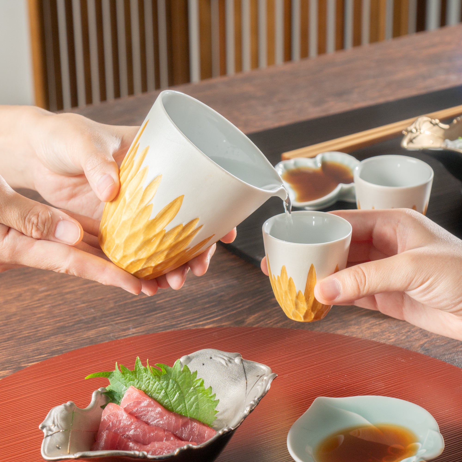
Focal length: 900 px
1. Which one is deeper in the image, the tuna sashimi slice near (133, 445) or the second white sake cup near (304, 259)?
second white sake cup
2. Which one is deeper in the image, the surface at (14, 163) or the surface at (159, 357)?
surface at (14, 163)
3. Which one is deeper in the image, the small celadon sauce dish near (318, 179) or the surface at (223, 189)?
small celadon sauce dish near (318, 179)
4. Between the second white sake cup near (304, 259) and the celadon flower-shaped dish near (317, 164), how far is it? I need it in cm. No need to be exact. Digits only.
26
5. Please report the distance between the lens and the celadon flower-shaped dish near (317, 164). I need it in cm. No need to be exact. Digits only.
75
